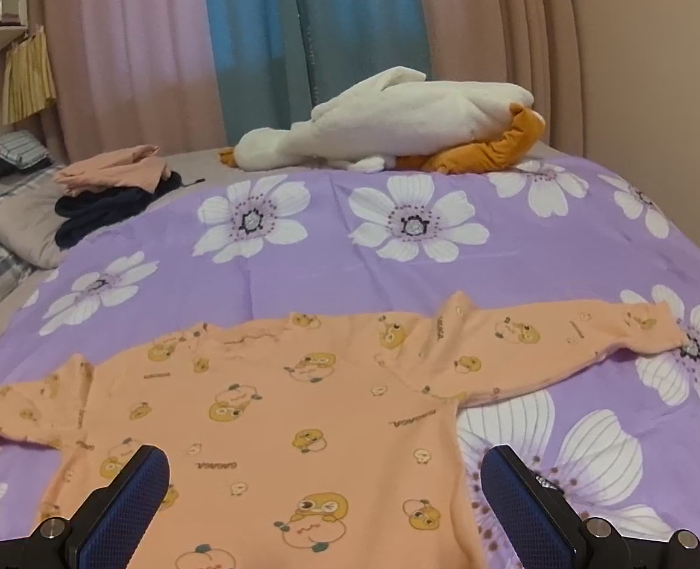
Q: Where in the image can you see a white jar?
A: not found
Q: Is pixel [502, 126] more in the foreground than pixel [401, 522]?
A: no
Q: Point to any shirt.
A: [281, 441]
